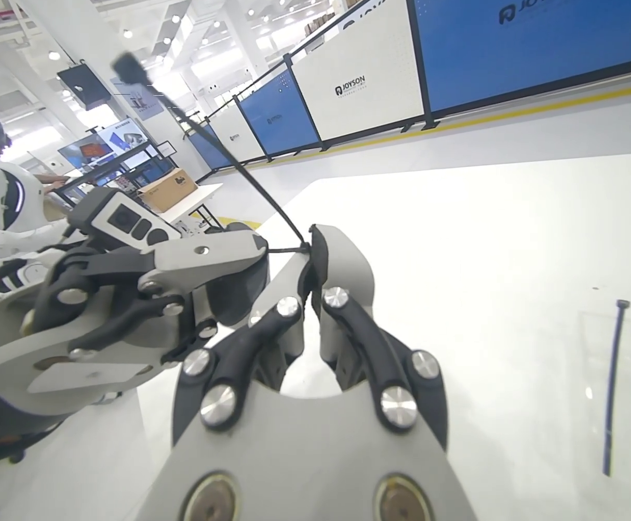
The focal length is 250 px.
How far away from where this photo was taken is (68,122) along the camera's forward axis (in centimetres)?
383.0

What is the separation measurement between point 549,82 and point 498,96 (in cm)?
27.5

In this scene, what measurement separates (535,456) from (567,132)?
6.080ft

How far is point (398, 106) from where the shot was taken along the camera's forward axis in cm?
211.3

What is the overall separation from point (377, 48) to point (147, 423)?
2.65 metres

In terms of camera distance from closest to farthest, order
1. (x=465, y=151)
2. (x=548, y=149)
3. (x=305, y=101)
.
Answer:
(x=548, y=149), (x=465, y=151), (x=305, y=101)

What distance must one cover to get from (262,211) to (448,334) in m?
2.06

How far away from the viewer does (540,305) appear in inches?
8.20

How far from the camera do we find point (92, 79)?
345.0 cm

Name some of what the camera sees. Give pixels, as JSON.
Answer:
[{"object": "zip tie", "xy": [241, 167]}]

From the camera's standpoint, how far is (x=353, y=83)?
2.17 meters

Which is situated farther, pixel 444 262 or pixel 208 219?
pixel 208 219

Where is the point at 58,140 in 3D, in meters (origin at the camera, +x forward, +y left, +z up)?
(3.877, 4.429, 2.072)

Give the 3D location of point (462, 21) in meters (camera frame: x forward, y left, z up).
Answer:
(1.498, -1.018, 1.650)

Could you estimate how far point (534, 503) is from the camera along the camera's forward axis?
140mm

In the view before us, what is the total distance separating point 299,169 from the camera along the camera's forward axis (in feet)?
8.54

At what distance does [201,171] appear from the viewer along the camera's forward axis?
4237 mm

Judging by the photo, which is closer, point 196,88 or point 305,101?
point 305,101
